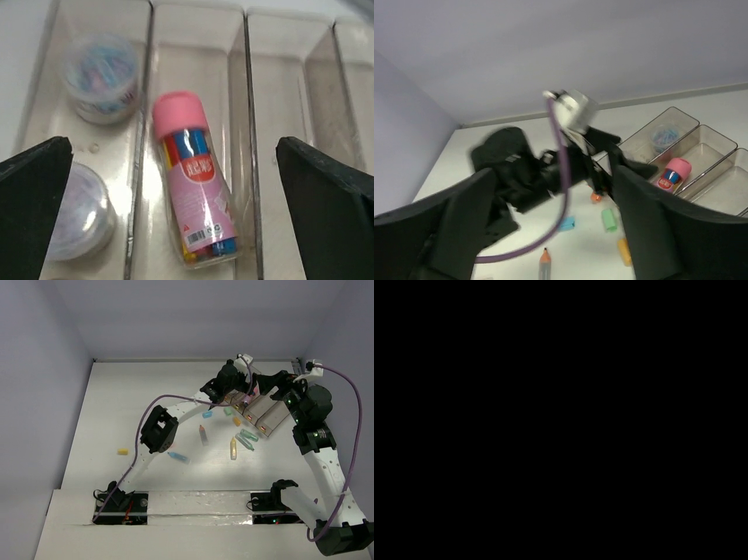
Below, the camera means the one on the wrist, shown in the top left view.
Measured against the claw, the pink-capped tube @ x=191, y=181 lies right.
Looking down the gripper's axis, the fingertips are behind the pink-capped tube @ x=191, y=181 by 3.2 cm.
